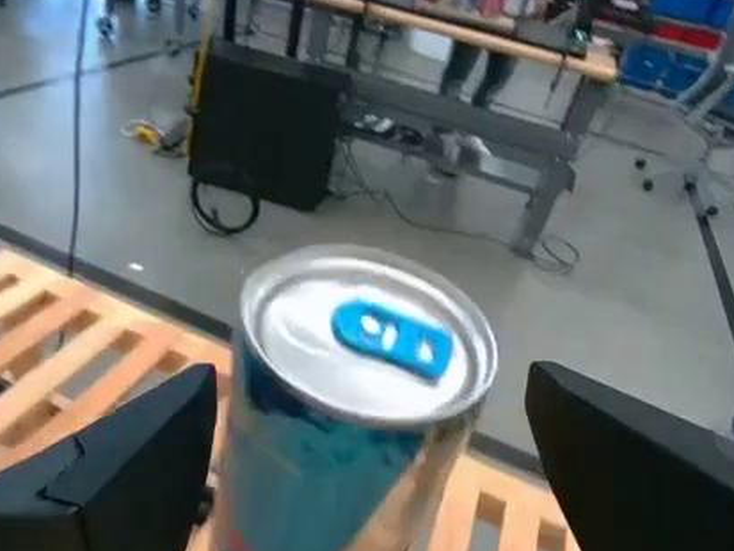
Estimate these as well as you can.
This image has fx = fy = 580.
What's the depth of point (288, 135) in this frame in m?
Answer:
2.32
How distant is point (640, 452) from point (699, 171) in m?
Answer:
4.51
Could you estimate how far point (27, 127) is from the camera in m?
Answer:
2.66
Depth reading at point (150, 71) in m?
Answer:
3.52
